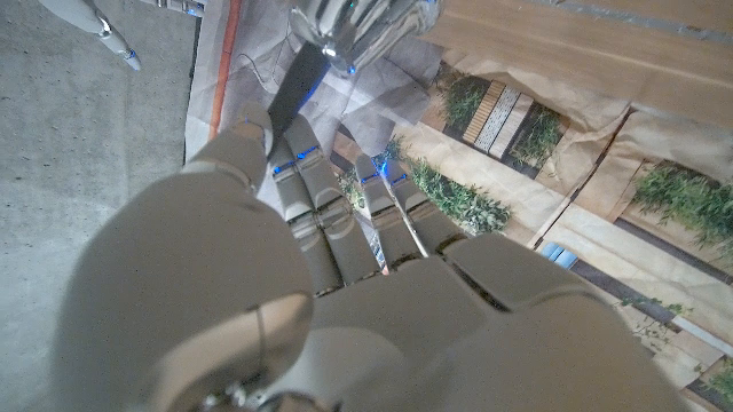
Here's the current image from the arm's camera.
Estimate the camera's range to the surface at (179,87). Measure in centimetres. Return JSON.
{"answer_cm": 85.6}

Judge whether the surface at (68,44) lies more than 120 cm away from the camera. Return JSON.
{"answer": false}

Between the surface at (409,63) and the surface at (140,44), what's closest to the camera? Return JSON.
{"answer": "surface at (409,63)"}

